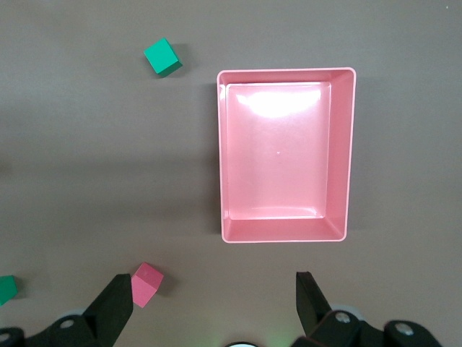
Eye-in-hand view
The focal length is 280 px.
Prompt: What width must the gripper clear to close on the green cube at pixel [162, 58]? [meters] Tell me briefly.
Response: The span of the green cube at pixel [162, 58] from edge to edge is 0.048 m.

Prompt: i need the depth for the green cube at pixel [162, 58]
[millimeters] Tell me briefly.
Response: From the lens, the green cube at pixel [162, 58] is about 524 mm away.

